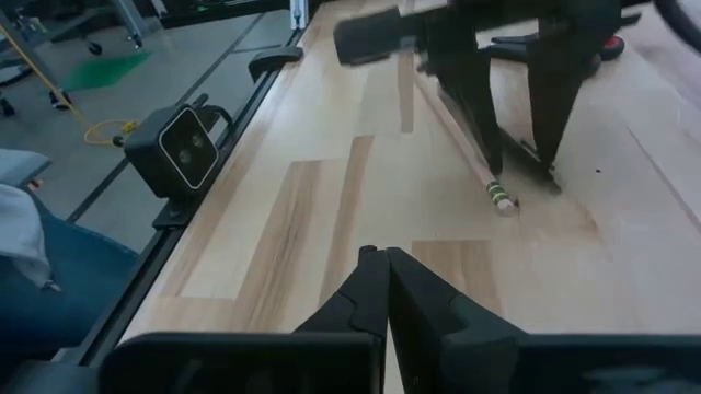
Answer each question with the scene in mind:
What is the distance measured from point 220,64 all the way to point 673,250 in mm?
2834

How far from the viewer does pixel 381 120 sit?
0.907 feet

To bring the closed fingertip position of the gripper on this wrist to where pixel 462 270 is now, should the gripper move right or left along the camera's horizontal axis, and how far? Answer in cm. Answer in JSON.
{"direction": "right", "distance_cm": 4.3}

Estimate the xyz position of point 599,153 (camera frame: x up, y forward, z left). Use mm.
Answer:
(27, 209, -148)

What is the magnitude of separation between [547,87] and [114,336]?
0.259 m

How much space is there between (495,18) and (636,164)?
0.115 metres

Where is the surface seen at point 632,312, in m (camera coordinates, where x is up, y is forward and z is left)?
(-0.046, 0.141, -0.113)

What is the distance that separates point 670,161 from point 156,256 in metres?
0.299

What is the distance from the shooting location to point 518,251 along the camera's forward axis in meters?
0.171

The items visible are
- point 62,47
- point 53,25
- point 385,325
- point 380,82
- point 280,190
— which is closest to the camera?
point 385,325

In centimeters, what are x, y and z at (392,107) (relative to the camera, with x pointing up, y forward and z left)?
(7.4, 28.7, -3.4)

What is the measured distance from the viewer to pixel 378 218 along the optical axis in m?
0.203

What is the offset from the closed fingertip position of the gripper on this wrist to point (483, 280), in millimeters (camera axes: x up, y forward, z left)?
(-19, 54, -51)

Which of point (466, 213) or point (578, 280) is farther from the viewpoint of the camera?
point (466, 213)

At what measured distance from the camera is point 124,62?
116.60 inches

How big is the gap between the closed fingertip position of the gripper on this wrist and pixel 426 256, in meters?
0.075

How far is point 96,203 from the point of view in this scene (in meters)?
1.662

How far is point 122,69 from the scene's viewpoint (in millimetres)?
2866

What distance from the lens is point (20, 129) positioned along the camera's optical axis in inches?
97.44

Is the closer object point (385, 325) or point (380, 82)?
point (385, 325)

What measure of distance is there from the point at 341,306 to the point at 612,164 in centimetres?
20.7

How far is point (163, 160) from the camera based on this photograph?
0.215 meters

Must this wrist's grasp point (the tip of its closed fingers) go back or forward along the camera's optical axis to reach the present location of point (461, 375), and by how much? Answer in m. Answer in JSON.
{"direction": "back", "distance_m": 0.058}

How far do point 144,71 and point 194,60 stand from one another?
415 mm

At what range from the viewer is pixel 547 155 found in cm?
20.3

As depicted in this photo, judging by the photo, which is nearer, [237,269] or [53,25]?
[237,269]

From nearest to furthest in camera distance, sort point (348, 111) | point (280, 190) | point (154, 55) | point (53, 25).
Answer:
point (280, 190)
point (348, 111)
point (53, 25)
point (154, 55)
